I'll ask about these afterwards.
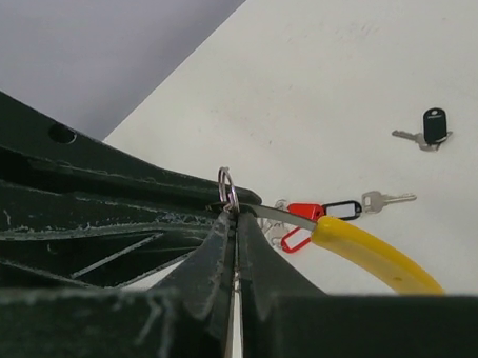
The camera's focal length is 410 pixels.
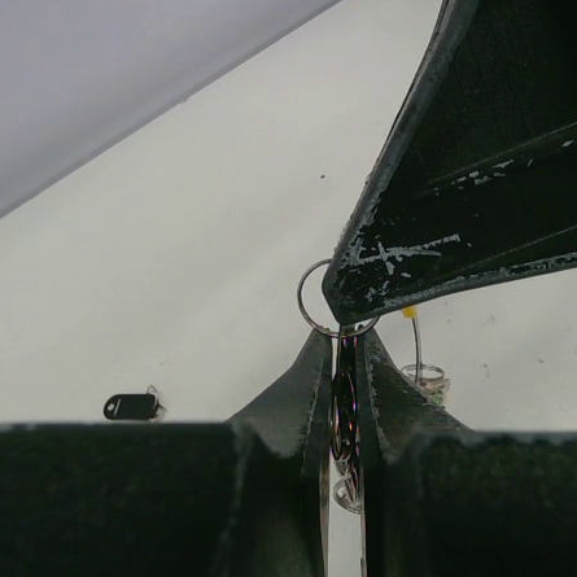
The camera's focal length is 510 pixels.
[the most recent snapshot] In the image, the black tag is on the left.
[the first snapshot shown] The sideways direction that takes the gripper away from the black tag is left.
